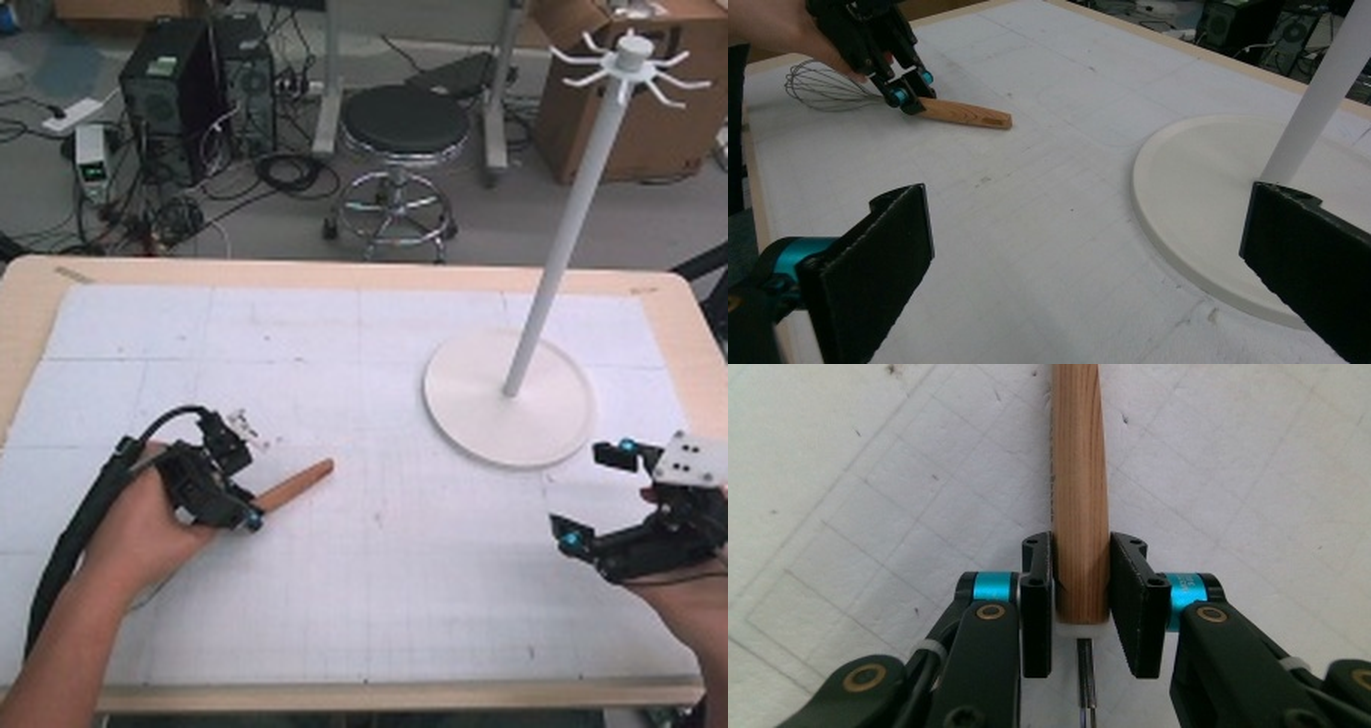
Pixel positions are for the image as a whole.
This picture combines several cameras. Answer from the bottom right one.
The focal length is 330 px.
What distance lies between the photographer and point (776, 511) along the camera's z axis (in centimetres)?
11.1

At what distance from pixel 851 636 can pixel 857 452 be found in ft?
0.209

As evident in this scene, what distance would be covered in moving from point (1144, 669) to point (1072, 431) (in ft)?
0.207

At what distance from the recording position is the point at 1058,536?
0.303 ft

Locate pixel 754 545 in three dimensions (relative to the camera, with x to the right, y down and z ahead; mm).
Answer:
(-99, 0, 110)

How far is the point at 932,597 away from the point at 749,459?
0.078 m

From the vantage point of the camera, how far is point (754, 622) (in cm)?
10.7

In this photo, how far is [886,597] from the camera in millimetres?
112

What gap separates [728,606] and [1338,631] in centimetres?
21.8

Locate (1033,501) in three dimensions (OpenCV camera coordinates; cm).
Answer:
(-0.6, -1.6, 12.0)

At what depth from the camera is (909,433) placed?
119 millimetres

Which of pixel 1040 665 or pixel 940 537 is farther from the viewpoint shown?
pixel 940 537

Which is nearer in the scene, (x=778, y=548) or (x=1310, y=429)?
(x=778, y=548)

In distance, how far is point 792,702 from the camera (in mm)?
106

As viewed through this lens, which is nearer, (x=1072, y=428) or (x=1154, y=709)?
(x=1072, y=428)

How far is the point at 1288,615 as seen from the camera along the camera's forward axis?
126mm

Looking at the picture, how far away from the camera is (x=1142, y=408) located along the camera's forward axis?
0.421ft
